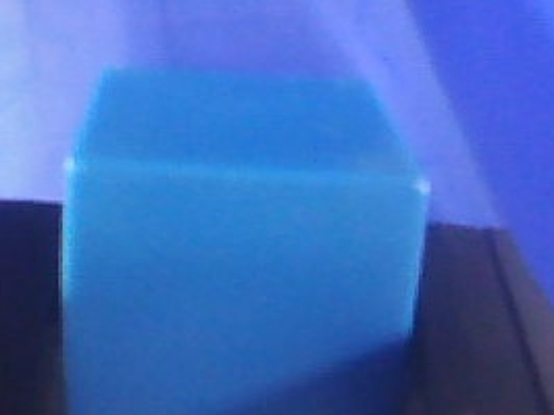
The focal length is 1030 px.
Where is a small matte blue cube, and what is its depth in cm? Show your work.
Pixel: (244, 222)
Edge pixels: (64, 272), (416, 286)
Span in the image = √((416 - 64)² + (286 - 272)²) = 352 px
Real span ≈ 3.2 cm
Depth = focal length · real span / span in the image = 1030 · 3.2 / 352 = 9.4 cm
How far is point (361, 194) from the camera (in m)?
0.092
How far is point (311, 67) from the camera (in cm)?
47.8
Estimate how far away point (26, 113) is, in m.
0.446
